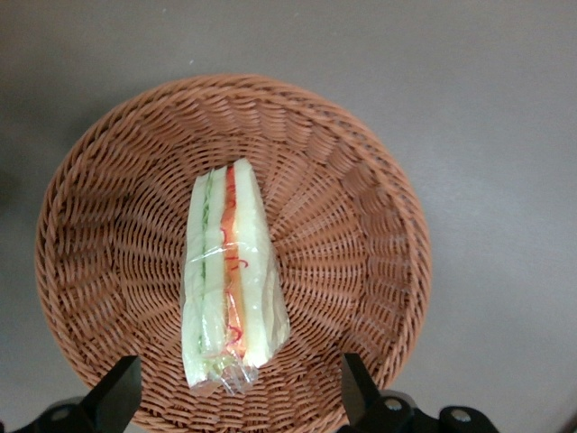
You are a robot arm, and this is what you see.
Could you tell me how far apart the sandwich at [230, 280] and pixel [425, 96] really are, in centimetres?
21.3 cm

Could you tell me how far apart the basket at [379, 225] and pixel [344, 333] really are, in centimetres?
10.3 cm

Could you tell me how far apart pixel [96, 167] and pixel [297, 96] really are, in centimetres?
15.3 cm

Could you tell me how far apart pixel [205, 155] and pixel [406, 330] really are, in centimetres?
20.5 cm

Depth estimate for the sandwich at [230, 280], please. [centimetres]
21.0 cm

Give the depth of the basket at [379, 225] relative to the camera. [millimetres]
271 mm

